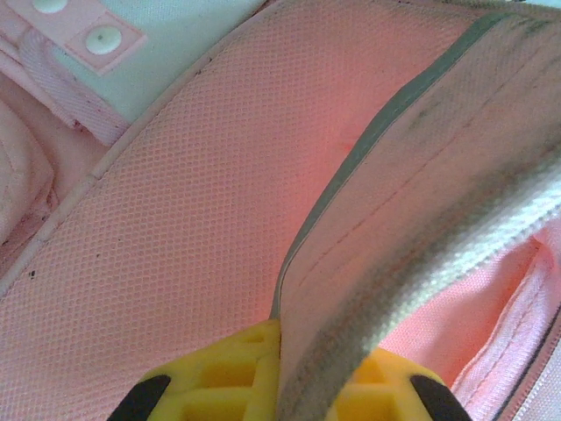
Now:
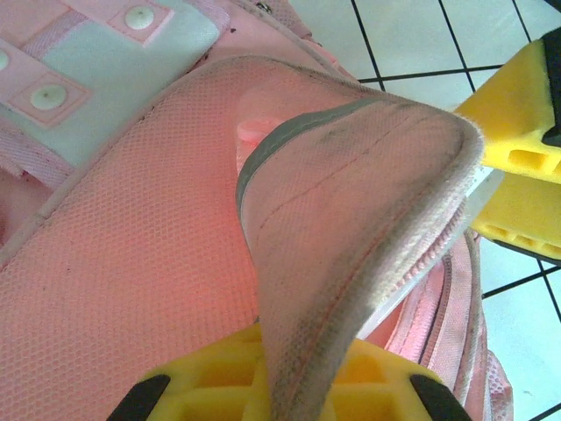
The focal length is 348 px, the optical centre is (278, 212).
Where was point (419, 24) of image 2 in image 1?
out of view
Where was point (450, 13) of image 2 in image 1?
out of view
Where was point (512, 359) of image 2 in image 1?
out of view
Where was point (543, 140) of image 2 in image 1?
out of view
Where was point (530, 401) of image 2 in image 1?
out of view
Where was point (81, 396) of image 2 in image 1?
out of view
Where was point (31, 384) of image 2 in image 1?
out of view
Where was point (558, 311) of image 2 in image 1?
out of view
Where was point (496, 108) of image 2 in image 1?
out of view
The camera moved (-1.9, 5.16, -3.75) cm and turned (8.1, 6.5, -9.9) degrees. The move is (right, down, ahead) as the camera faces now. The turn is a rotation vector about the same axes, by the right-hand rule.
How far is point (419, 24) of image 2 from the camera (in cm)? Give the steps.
Match in image 1: out of view, so can't triangulate
Depth: about 32.8 cm
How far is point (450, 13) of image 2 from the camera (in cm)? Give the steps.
Match in image 1: out of view, so can't triangulate
Depth: about 34.2 cm
